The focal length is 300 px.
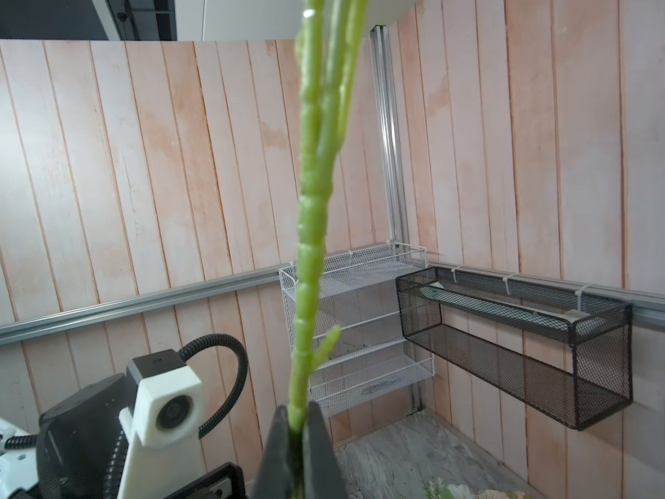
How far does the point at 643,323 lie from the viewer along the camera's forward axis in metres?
0.47

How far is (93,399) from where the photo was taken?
20.3cm

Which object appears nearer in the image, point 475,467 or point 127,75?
point 127,75

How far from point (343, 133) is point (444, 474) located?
783 millimetres

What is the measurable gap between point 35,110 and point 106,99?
0.13 meters

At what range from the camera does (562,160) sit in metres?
0.52

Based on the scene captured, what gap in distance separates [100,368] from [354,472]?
1.921 feet

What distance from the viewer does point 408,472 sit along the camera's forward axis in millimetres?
670

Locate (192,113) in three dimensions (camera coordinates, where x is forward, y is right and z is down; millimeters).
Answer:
(624, -310, -279)

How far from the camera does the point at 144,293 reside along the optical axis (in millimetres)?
599

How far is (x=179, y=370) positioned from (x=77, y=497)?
137 mm

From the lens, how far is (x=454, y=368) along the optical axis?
78.5 cm

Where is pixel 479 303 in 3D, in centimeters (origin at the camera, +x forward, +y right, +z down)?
(52.4, 23.3, 8.3)

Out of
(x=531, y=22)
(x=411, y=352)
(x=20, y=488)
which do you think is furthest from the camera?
(x=411, y=352)

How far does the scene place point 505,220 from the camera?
2.003 ft

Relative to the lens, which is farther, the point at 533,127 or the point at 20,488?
the point at 533,127

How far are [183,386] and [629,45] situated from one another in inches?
24.27

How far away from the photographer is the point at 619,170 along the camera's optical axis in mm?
464

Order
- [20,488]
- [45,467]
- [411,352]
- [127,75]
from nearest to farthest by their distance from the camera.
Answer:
[45,467]
[20,488]
[127,75]
[411,352]

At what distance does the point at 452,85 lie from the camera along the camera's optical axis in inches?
25.77

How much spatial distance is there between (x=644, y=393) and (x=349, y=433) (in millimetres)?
590

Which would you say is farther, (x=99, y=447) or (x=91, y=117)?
(x=91, y=117)

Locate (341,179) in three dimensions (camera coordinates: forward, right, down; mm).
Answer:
(782, 17, -168)
